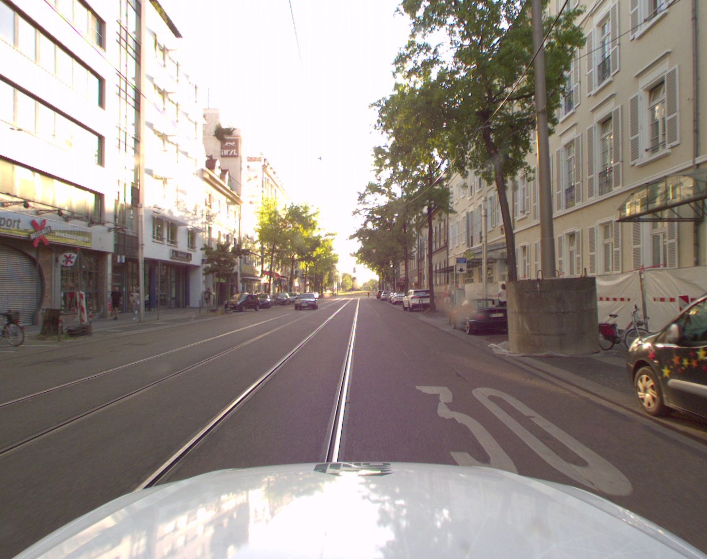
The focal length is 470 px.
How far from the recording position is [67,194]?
22.5 m

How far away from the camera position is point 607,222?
17809mm

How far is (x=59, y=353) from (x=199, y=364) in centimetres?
484

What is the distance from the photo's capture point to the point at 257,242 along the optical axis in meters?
52.9

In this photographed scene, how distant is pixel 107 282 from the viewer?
25333mm

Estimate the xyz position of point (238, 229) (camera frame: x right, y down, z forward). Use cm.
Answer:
(-1322, -556, 5333)

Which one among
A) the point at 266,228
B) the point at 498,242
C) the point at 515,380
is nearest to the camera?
the point at 515,380

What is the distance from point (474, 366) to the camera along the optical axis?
9440mm

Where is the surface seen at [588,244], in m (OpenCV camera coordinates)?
(9.41, -1.40, 18.99)

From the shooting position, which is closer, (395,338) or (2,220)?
(395,338)

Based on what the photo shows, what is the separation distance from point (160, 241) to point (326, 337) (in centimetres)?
2197

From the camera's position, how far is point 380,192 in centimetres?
5160

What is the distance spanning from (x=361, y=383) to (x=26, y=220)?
59.2 ft

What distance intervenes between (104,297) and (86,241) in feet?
11.9

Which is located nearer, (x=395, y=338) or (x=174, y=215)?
(x=395, y=338)

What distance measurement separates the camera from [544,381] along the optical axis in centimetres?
800

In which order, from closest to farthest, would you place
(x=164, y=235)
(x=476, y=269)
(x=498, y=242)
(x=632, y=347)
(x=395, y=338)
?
1. (x=632, y=347)
2. (x=395, y=338)
3. (x=498, y=242)
4. (x=164, y=235)
5. (x=476, y=269)

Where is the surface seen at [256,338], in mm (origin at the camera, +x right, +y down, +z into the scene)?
(-3108, 1847, 14822)

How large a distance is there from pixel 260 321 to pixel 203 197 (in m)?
21.9

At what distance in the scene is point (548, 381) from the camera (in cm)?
801

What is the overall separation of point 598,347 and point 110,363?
11.2 meters

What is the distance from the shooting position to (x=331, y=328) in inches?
733
